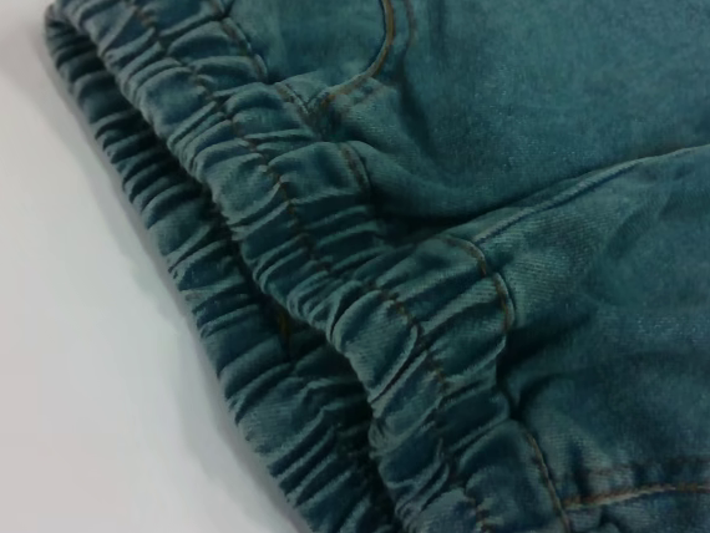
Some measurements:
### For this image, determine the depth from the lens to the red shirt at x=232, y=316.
Red shirt not visible.

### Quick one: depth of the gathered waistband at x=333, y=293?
~19.3 centimeters.

